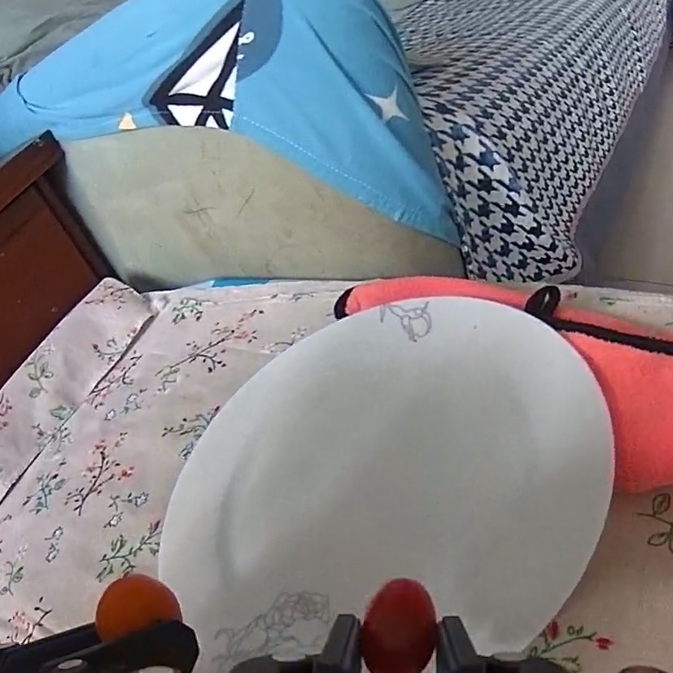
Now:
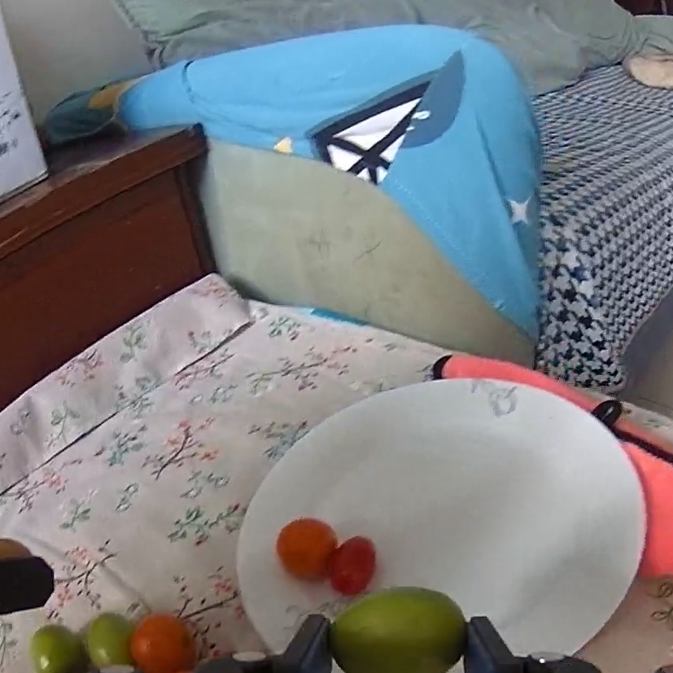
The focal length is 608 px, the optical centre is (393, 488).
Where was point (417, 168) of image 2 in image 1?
[261, 96]
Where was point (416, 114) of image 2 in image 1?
[240, 39]
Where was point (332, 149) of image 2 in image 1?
[172, 108]
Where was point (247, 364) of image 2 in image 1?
[156, 360]
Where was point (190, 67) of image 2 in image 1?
[23, 79]
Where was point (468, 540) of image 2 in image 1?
[405, 500]
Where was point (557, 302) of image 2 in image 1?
[472, 196]
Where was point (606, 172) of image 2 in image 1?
[500, 50]
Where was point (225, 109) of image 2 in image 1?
[63, 107]
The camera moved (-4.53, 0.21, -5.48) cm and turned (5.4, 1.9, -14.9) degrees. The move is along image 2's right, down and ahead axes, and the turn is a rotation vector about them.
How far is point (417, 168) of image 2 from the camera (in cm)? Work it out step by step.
Match in image 1: (261, 96)
Lens distortion: too large to triangulate
Depth ≈ 37.1 cm
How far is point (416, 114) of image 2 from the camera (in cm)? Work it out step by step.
Match in image 1: (240, 39)
Lens distortion: too large to triangulate
Depth ≈ 34.5 cm
